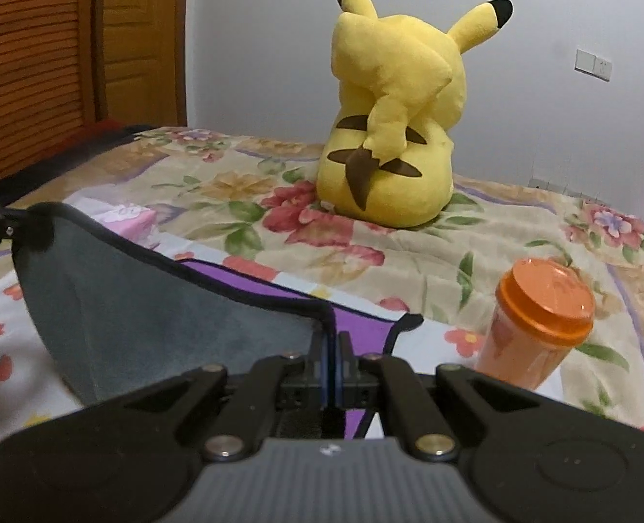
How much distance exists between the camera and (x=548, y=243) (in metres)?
0.57

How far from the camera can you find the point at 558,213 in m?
0.66

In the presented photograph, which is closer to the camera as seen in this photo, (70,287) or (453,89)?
(70,287)

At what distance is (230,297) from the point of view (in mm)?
171

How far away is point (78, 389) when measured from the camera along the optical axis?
0.735ft

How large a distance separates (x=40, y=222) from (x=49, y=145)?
0.77 m

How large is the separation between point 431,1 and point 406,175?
3.772 feet

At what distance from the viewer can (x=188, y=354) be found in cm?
17.8

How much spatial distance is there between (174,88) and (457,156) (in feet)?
4.88

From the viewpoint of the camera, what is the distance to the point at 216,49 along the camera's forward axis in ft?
5.20

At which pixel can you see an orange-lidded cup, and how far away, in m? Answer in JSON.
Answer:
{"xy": [538, 325], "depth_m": 0.202}

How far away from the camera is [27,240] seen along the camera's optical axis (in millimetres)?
190

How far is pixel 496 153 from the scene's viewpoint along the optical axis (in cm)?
137.1

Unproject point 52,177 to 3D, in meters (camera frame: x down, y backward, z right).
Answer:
(-0.182, -0.618, -0.600)

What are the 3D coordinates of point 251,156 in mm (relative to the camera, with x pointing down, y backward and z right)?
(-259, -851, -175)

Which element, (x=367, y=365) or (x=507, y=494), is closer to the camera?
(x=507, y=494)

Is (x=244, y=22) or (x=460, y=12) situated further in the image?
(x=244, y=22)

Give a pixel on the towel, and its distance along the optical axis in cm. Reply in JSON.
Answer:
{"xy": [145, 296], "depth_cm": 18.0}

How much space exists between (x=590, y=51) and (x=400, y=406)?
1.65 m
